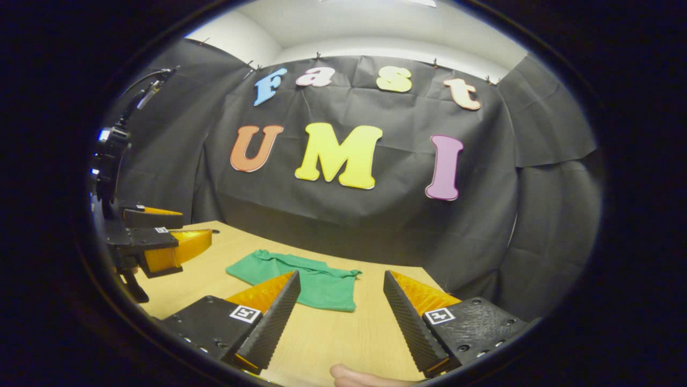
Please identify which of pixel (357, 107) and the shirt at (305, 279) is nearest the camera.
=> shirt at (305, 279)
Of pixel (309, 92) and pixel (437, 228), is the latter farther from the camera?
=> No.
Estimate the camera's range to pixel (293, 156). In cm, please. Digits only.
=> 75.4
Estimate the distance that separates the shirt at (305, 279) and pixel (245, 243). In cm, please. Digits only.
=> 37.2
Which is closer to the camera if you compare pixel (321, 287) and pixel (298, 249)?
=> pixel (321, 287)
